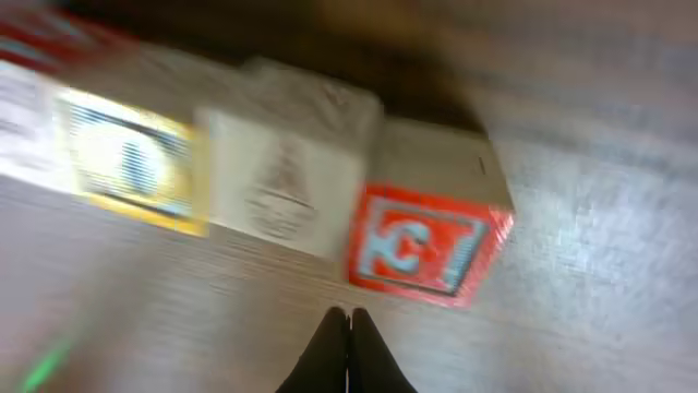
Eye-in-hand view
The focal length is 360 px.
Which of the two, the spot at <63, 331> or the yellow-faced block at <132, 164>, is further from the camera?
the spot at <63, 331>
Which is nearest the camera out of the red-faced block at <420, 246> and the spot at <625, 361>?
the red-faced block at <420, 246>
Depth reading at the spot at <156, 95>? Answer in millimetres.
67 millimeters
